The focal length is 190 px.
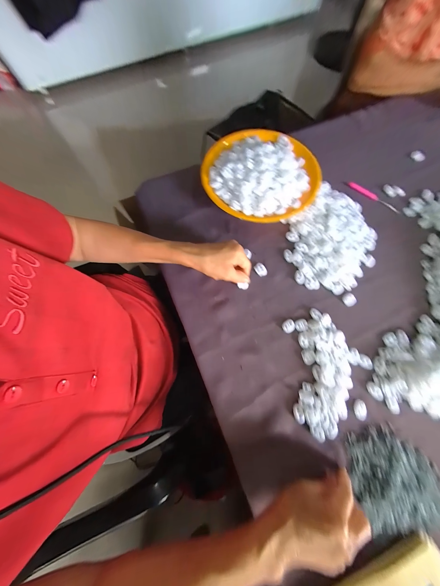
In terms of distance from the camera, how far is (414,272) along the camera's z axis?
1.211ft

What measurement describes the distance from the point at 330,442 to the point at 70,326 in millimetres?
393

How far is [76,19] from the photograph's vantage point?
1120 mm

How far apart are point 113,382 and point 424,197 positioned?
70.1 centimetres

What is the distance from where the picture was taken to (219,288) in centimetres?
35.7

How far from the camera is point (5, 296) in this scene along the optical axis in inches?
6.48

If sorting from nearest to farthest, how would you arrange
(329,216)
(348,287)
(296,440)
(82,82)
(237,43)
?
(296,440)
(348,287)
(329,216)
(82,82)
(237,43)

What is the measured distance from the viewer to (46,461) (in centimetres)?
18.1

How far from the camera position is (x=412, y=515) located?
25.7 centimetres

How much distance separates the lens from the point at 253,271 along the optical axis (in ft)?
1.21

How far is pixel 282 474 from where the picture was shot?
0.27 m

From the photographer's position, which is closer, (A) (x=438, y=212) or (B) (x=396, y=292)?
(B) (x=396, y=292)

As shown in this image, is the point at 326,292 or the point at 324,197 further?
the point at 324,197

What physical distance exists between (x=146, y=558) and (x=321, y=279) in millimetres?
457

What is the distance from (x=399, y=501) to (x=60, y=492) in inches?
16.27

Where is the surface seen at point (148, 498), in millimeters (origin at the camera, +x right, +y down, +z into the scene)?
(-111, 319, 294)

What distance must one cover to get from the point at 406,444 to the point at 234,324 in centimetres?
31.2

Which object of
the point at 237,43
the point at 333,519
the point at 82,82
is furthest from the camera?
the point at 237,43

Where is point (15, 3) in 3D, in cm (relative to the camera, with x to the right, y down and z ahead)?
(-120.2, -170.5, 111.2)

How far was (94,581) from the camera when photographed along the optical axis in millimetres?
202

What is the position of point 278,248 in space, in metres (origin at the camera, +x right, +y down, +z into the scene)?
(0.118, -0.091, 0.382)

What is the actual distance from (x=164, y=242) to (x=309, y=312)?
281 mm

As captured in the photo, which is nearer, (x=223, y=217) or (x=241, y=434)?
(x=241, y=434)
